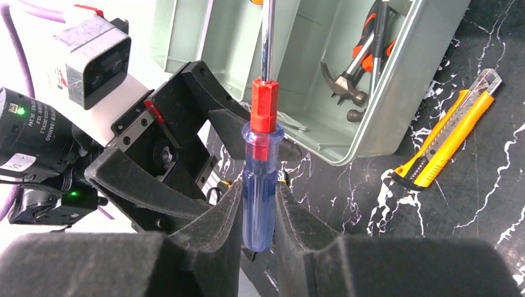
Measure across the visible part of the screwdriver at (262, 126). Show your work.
True span ≈ 1.8 cm
Opposite edges: (244, 126), (281, 126)
Apparent span = 281 - 244 = 37 px
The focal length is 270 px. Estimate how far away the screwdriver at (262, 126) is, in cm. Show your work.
Distance from the camera = focal length × true span / apparent span = 270 × 1.8 / 37 = 13.1 cm
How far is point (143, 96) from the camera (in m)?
0.20
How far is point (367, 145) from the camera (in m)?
0.27
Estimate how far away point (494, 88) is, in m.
0.25
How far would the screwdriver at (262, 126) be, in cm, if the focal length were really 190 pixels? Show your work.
Distance from the camera = focal length × true span / apparent span = 190 × 1.8 / 37 = 9.2 cm
